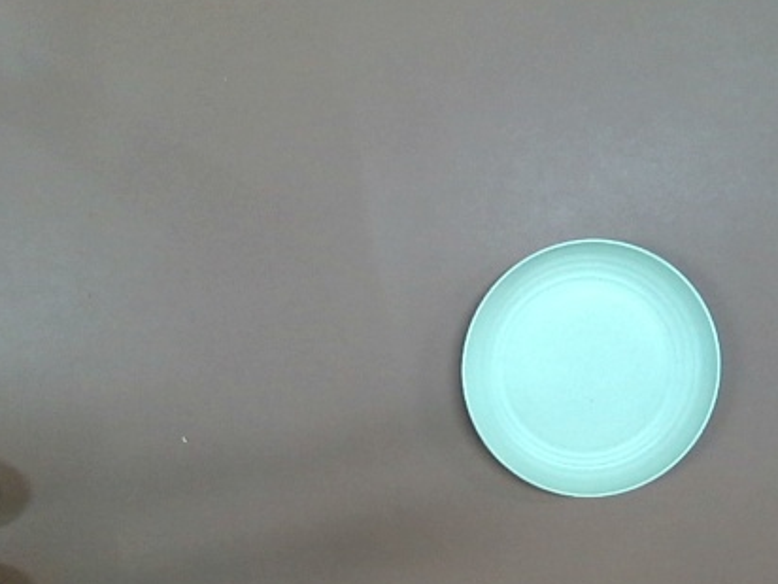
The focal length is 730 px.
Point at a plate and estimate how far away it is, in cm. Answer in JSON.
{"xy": [591, 346], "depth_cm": 65.0}
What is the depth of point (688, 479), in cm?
67.2
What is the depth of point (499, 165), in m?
0.634
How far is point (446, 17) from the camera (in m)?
0.616
